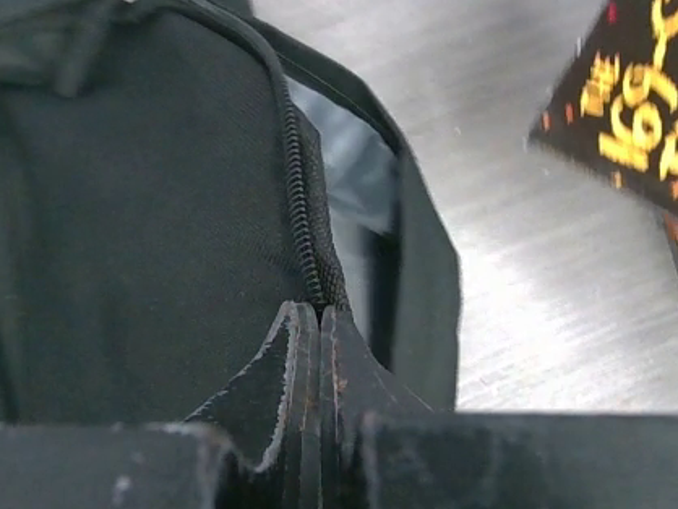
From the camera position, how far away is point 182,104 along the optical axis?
292mm

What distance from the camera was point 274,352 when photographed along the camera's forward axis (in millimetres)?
111

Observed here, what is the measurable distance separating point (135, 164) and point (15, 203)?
0.061 meters

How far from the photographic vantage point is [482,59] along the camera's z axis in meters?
0.334

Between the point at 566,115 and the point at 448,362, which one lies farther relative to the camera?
the point at 448,362

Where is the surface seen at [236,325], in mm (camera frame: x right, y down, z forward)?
(-48, 33, 299)

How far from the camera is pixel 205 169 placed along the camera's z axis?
29.7 centimetres

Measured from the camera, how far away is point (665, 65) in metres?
0.205

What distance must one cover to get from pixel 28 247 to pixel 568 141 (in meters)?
0.245

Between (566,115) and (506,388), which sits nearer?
(566,115)

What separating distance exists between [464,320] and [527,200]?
0.239 ft

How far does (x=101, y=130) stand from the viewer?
0.964 feet

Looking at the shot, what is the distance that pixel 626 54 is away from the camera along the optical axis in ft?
0.690

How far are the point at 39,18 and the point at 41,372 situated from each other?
16.3 cm

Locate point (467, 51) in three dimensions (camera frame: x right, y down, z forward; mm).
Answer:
(68, -107, 332)

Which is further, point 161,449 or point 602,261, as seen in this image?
point 602,261

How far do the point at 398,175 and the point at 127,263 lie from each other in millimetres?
135

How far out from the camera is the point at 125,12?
0.921 ft

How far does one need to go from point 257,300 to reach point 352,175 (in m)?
0.074

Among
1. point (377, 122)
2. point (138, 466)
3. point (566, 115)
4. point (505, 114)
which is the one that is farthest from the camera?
point (505, 114)

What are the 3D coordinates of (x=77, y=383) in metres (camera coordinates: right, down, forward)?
(-0.127, 0.062, 0.307)

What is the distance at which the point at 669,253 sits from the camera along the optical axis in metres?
0.354

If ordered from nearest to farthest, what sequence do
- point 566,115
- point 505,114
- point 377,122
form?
point 566,115 < point 377,122 < point 505,114
